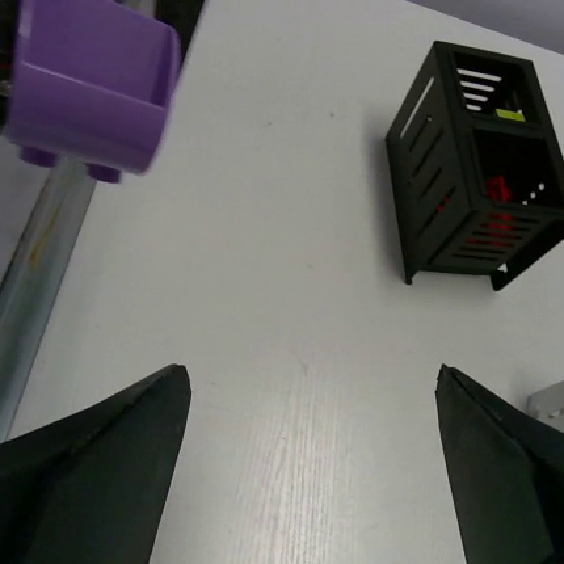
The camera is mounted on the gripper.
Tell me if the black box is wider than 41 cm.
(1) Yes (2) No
(2)
